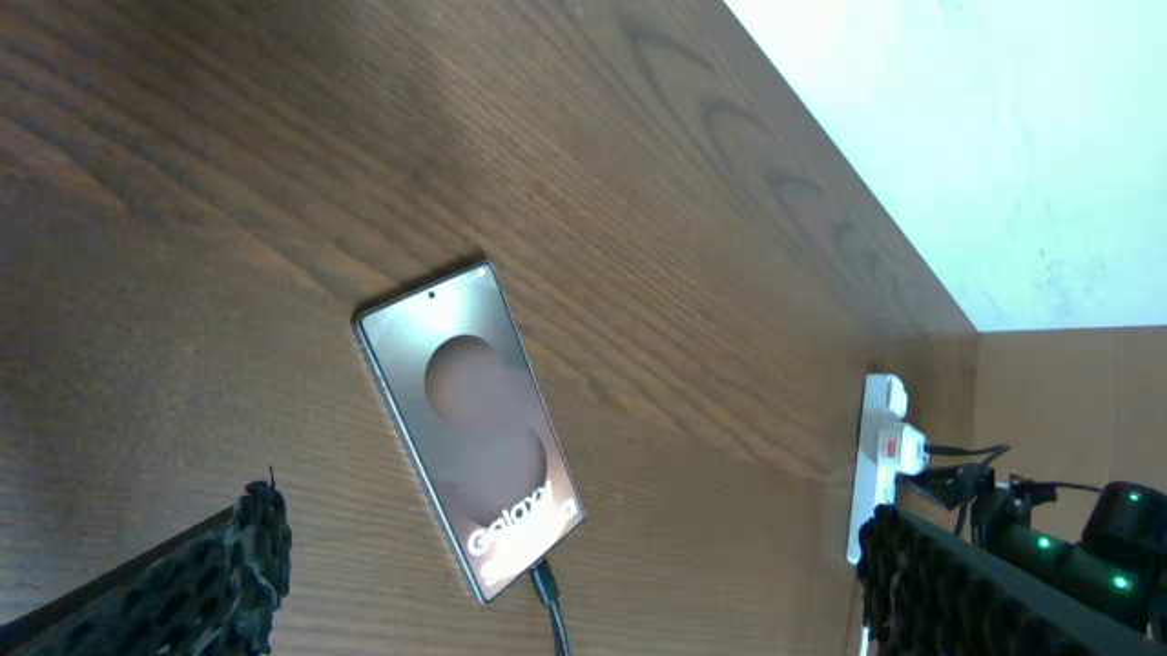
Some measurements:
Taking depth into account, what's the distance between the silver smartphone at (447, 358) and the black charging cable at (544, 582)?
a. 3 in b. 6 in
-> b
